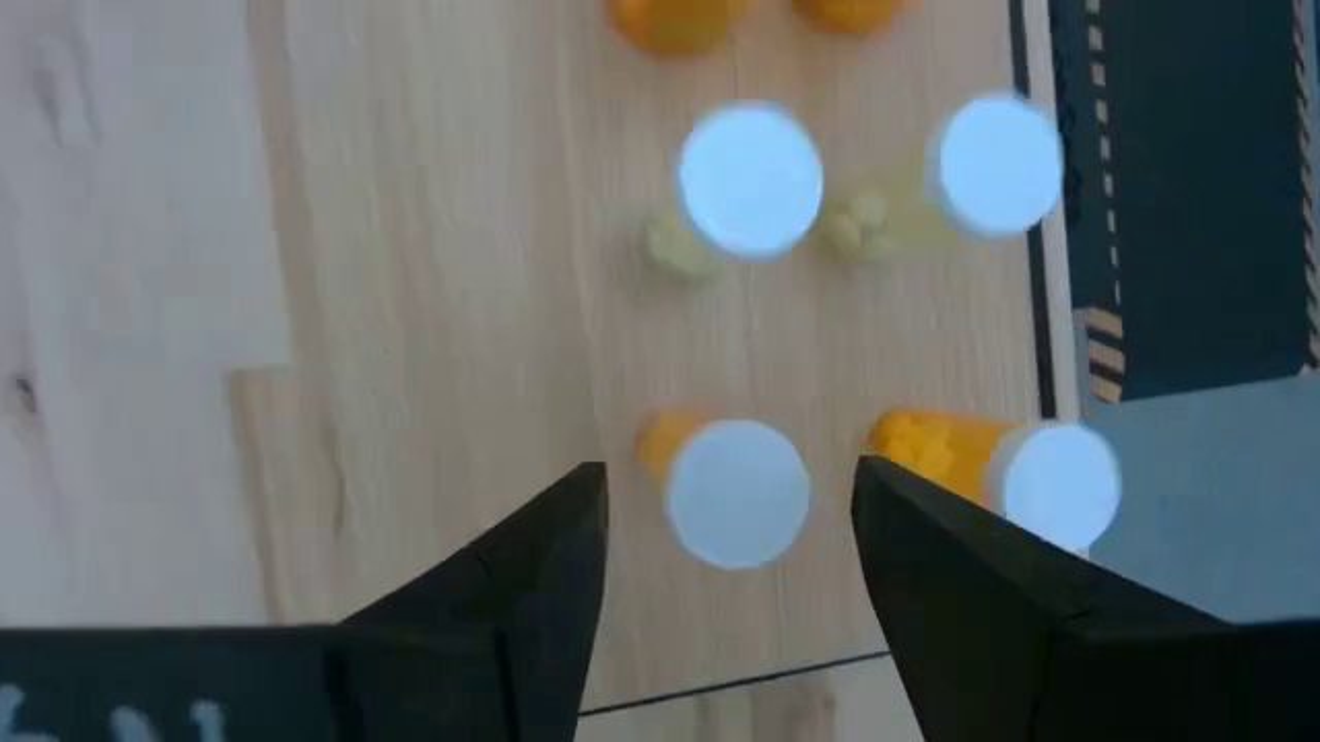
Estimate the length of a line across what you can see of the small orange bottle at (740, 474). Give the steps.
Real size ≈ 2.6 cm
Edges: (665, 511), (797, 447)
Apparent size = √((797 − 665)² + (511 − 447)²) = 147 px
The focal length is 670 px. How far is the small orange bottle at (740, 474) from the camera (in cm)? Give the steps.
Distance = focal length × real size ÷ apparent size = 670 × 2.6 ÷ 147 = 11.9 cm
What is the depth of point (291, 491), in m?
0.203
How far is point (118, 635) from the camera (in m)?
0.035
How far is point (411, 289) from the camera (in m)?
0.165
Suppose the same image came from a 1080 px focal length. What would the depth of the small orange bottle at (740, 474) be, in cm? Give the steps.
Distance = focal length × real size ÷ apparent size = 1080 × 2.6 ÷ 147 = 19.1 cm
